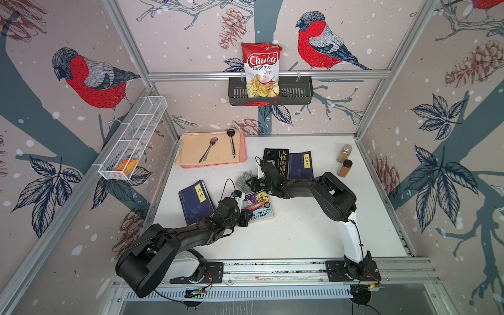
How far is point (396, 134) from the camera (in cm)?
93.5
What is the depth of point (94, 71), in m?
0.674
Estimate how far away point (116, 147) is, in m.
0.708
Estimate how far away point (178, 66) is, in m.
0.935
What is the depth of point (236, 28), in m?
0.825
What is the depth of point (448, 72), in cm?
67.9
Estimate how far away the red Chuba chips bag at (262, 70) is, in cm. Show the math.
Edges: (262, 43), (262, 97)
Real size ~ 22.8 cm
Apparent size = 97 - 43 = 54 px
Focal length ~ 190 px
Distance = focal length * real size / apparent size = 190 * 22.8 / 54 = 80.2 cm
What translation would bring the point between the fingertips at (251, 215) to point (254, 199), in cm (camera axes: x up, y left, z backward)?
6.0, -1.3, -4.9
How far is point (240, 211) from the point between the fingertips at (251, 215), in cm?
10.7
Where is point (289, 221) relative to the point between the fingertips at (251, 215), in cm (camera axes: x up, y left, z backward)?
-3.0, -17.6, -0.3
